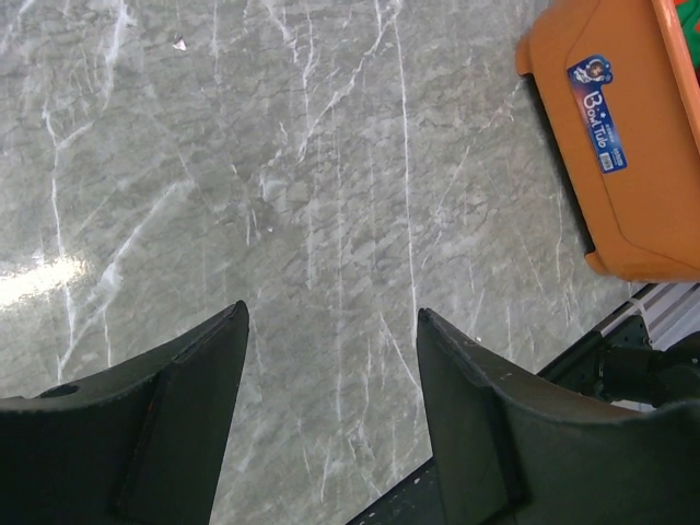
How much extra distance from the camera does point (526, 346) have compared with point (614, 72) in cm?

That's about 6.3 cm.

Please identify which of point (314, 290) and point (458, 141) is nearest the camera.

Going with point (314, 290).

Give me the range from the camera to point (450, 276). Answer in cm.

It's about 43.7 cm away.

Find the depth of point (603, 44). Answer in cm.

It's roughly 41.4 cm from the lens.

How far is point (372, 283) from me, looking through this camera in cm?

Its depth is about 39.3 cm.

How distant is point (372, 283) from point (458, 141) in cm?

roughly 19.0 cm

